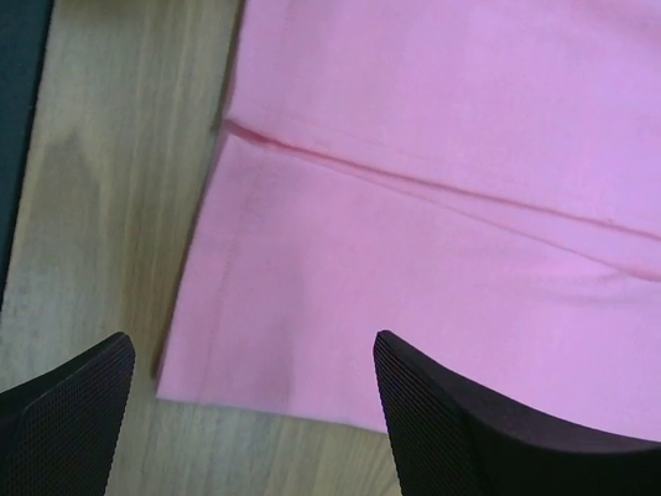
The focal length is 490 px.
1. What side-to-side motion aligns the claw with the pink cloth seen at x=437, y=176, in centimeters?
8.0 right
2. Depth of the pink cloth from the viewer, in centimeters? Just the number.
21.5
